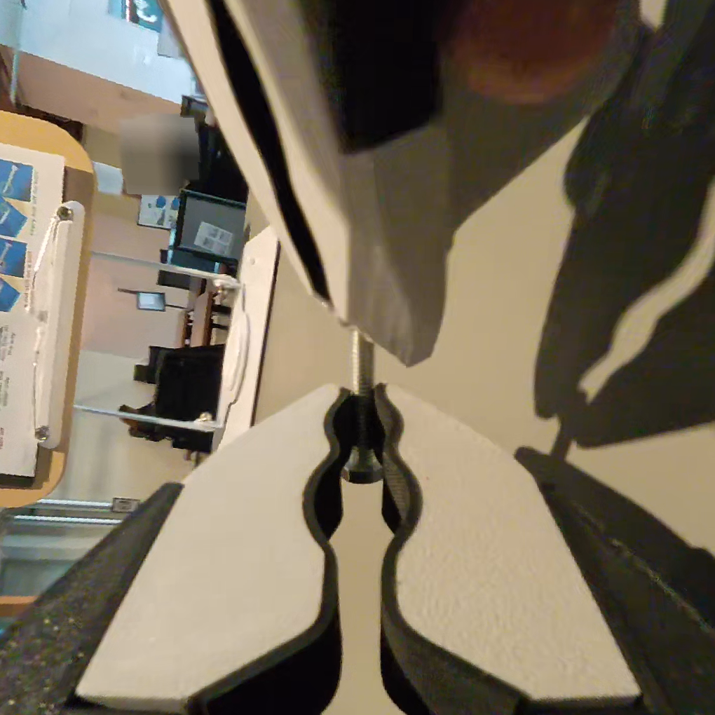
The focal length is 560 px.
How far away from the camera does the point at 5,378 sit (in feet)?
1.651

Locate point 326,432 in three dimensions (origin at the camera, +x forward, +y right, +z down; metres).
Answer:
(0.109, -0.006, 0.016)

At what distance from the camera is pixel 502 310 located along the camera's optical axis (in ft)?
0.578

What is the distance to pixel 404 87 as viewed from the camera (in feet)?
0.236

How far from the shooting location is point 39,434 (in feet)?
1.616

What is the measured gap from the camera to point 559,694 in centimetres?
5.9

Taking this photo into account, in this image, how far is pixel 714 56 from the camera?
127 millimetres

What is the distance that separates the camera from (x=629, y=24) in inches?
3.86

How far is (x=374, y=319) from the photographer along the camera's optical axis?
10.6 cm

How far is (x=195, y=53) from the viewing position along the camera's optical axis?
0.391 feet

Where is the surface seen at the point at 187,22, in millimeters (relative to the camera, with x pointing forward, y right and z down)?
(113, -31, -58)

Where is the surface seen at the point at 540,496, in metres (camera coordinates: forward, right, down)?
(0.092, 0.031, 0.025)
